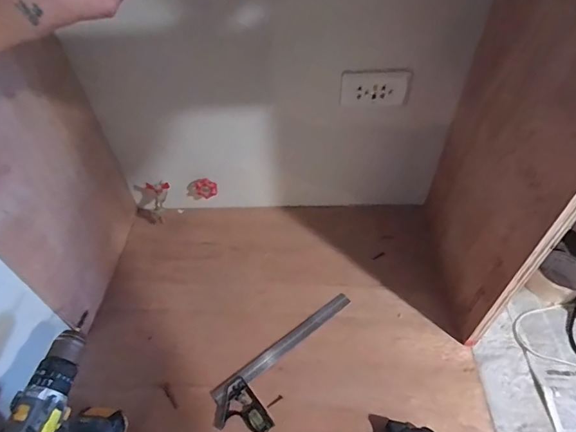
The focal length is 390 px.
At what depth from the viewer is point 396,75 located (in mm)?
683

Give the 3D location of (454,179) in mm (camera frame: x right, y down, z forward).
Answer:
(300, -65, 725)

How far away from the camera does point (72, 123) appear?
684 mm

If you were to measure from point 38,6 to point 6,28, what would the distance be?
0.025 meters

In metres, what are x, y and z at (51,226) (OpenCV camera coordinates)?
(-0.406, 0.018, 0.650)

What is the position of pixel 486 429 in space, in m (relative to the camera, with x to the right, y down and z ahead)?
(0.304, 0.329, 0.617)

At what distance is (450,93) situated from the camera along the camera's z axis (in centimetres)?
69.4

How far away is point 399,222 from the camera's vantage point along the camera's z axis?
823 mm

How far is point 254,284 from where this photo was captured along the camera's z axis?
77.7cm

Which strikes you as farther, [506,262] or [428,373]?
[428,373]

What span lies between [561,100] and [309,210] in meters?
0.529

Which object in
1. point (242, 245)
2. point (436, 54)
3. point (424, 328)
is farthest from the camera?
point (242, 245)

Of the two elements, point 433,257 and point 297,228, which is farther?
point 297,228

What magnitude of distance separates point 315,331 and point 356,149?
361mm

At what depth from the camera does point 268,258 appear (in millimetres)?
819

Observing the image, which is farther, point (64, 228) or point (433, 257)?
point (433, 257)

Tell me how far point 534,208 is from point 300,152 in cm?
43.8

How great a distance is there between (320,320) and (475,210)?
32.9cm

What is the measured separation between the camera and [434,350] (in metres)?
0.697

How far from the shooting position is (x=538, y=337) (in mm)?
711

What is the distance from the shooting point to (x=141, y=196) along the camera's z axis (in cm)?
91.5

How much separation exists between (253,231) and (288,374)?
31.1 cm

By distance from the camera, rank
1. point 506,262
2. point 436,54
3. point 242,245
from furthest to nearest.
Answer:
point 242,245, point 436,54, point 506,262
